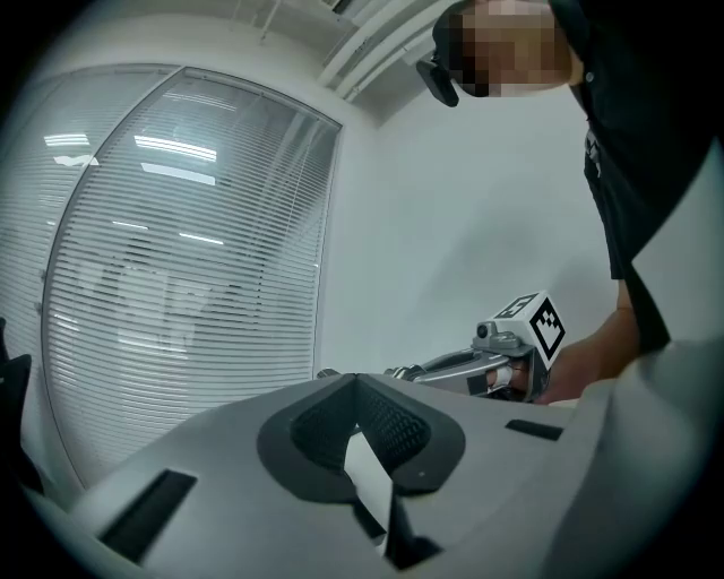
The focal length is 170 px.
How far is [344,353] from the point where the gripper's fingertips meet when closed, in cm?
58.0

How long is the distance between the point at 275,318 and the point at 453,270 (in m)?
0.623

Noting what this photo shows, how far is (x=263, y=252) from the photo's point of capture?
1.830ft

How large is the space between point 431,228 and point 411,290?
23.6 cm

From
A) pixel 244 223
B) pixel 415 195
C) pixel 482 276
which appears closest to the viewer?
pixel 482 276

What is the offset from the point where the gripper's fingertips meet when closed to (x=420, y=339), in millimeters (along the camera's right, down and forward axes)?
(185, 114, 426)

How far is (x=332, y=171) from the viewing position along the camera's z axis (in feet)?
2.413

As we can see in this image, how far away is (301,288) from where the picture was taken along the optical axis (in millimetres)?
636

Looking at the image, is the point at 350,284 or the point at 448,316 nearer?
the point at 448,316

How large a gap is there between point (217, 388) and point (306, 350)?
1.127 feet

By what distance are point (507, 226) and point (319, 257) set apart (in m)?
0.668

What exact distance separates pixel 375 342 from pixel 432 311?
0.261 m

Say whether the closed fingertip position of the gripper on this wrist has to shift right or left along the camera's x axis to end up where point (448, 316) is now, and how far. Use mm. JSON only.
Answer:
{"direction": "right", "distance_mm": 257}

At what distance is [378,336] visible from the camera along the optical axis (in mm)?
650

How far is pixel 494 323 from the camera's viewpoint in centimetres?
18.0

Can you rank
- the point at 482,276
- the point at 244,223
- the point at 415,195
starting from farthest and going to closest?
the point at 415,195, the point at 244,223, the point at 482,276

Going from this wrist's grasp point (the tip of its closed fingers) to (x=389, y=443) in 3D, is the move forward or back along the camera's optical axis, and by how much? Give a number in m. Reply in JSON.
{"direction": "back", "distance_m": 0.045}

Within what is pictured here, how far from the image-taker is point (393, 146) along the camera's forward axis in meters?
0.786

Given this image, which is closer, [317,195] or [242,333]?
[242,333]

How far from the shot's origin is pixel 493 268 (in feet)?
1.371

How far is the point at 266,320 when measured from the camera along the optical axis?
549 mm

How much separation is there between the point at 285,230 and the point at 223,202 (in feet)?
0.827

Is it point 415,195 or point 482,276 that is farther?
point 415,195

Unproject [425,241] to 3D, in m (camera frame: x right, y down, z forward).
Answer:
(0.232, -0.174, 0.584)

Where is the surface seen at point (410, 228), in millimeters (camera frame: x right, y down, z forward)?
(190, -238, 638)

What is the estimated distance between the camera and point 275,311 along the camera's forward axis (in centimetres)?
57.2

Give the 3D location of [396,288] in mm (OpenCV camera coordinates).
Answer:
(132, -1, 640)
